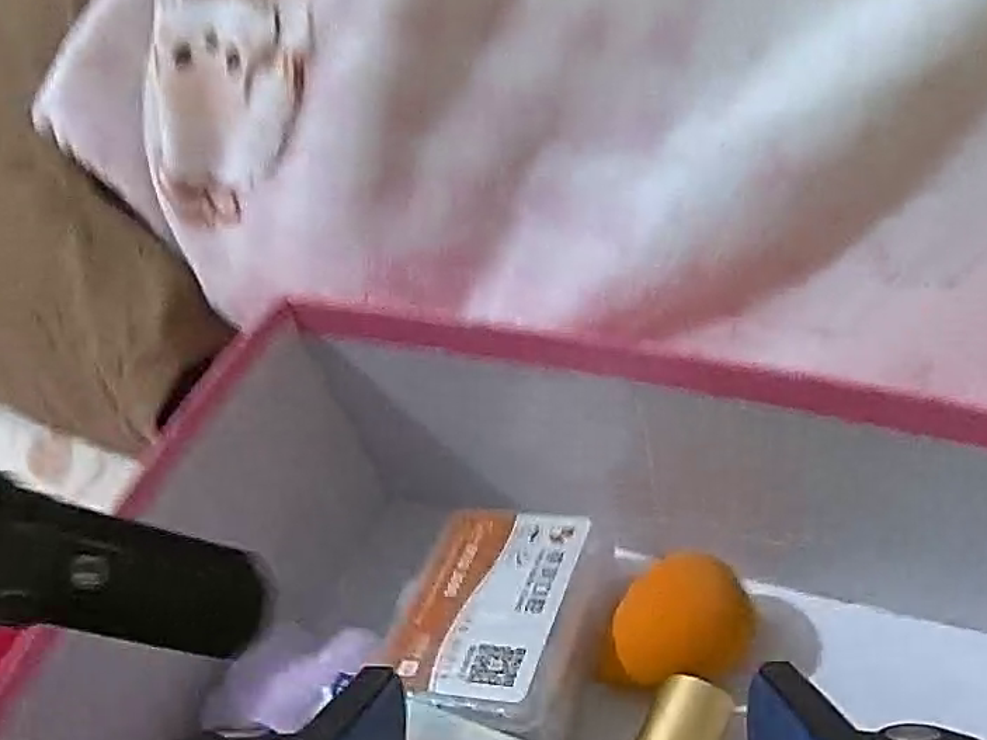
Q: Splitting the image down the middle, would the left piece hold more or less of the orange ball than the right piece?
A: Less.
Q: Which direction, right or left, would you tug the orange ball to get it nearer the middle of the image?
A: Left.
